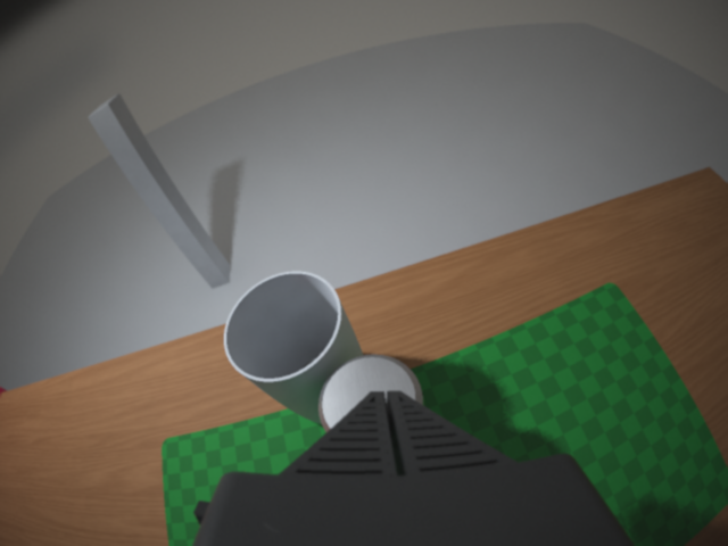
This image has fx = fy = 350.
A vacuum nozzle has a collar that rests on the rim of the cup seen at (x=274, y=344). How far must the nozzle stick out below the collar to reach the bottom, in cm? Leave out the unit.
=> 12.8
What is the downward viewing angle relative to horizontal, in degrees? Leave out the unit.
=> 49
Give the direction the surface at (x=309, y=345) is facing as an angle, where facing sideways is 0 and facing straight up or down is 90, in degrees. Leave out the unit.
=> 5
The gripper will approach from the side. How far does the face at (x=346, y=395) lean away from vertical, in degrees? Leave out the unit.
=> 90
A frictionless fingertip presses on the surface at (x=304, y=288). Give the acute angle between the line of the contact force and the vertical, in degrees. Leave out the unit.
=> 90
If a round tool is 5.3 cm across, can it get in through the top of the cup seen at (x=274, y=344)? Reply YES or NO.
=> YES
